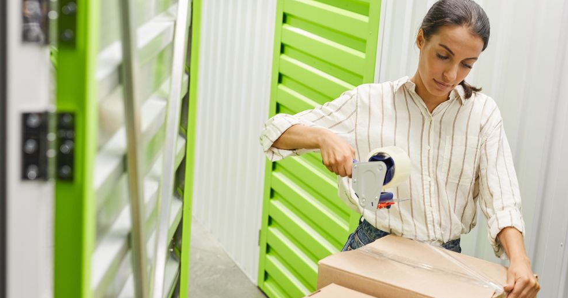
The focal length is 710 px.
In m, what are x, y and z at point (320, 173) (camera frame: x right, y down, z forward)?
(0.20, 0.14, 3.91)

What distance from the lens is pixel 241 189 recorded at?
491 cm

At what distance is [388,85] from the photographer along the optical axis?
2429 mm

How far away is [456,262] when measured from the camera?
84.7 inches

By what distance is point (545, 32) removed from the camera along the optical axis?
99.5 inches

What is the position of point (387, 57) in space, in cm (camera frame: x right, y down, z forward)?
(48, -43, 328)

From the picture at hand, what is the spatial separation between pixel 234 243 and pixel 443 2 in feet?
10.5

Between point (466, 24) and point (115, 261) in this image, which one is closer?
point (115, 261)

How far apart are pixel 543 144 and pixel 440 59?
24.6 inches

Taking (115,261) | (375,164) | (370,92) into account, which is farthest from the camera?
(370,92)

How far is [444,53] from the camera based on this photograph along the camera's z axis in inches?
87.0

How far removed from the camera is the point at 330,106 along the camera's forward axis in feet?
8.18

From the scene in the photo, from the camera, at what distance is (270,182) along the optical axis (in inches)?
175

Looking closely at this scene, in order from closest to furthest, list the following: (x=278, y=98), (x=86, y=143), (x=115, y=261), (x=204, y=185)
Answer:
(x=86, y=143) → (x=115, y=261) → (x=278, y=98) → (x=204, y=185)

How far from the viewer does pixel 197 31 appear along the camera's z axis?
2.38m

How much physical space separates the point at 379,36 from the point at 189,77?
125cm

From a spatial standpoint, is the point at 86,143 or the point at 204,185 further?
the point at 204,185

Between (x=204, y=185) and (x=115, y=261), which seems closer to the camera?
(x=115, y=261)

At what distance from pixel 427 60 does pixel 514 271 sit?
703mm

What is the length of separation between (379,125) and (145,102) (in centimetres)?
96

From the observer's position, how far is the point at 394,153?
2025 mm

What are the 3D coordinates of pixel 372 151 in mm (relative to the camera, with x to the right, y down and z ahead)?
(268, 7, 2145)

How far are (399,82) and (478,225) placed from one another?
2.63 ft
